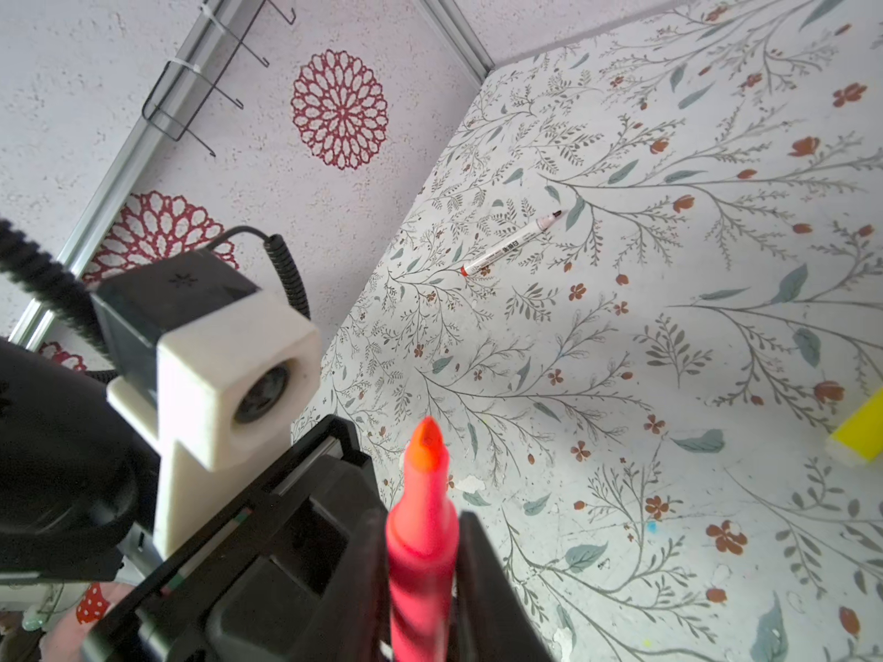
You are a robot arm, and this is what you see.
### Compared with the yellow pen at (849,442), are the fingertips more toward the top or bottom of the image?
bottom

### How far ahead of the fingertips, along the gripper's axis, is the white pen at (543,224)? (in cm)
roughly 33.7 cm

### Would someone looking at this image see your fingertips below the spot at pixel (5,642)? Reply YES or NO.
NO

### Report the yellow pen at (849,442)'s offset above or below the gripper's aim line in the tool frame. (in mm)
down: 46 mm

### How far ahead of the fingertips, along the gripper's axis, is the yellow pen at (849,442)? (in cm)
roughly 7.5 cm

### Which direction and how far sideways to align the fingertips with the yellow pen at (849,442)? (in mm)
right: 215 mm

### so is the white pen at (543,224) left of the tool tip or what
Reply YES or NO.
NO

